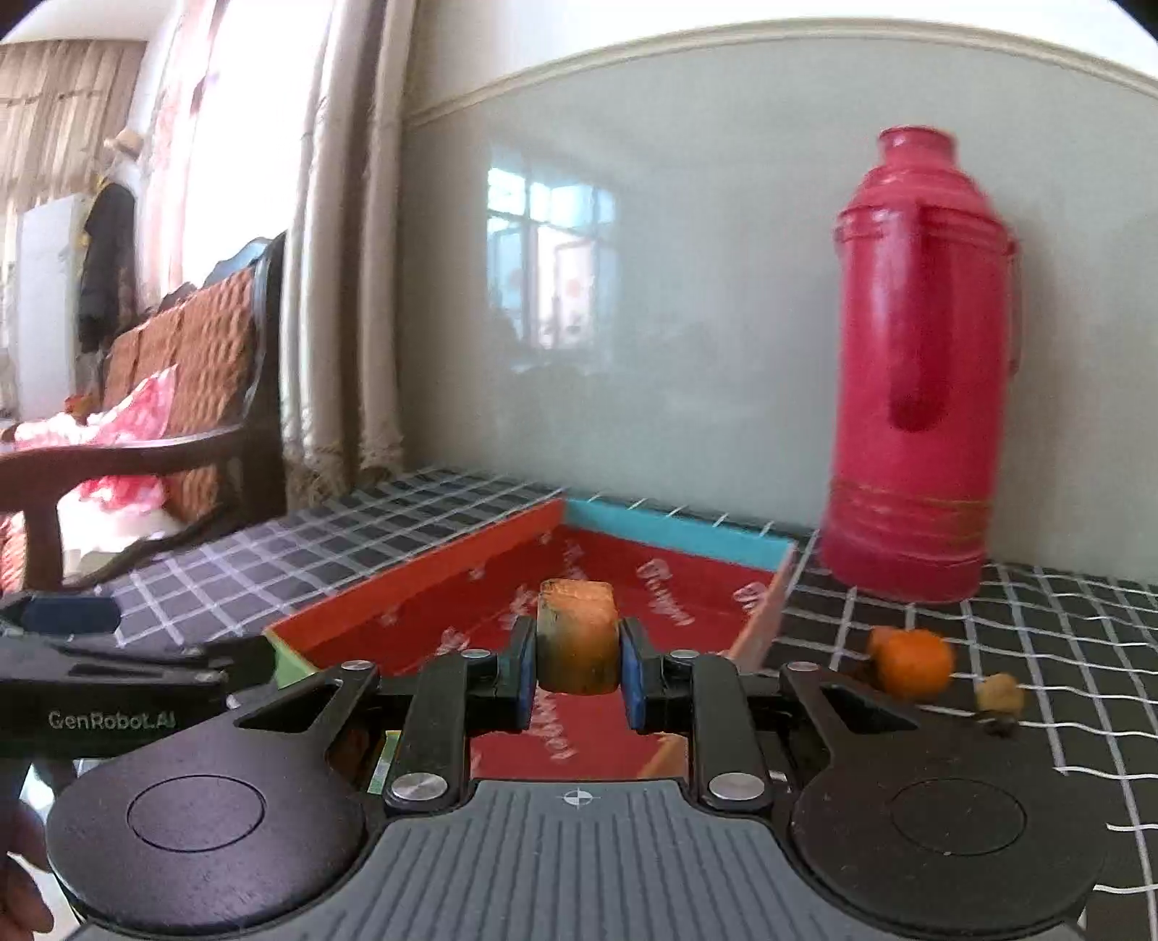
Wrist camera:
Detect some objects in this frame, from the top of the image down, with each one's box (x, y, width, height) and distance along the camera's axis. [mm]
beige curtain: [281, 0, 134, 507]; 691 mm
red thermos flask: [821, 127, 194, 475]; 294 mm
wooden armchair: [0, 234, 285, 358]; 747 mm
pink plastic bag: [15, 366, 161, 147]; 944 mm
small brown nut: [867, 625, 33, 34]; 265 mm
orange fruit: [868, 627, 86, 74]; 225 mm
small brown nut: [976, 673, 50, 44]; 200 mm

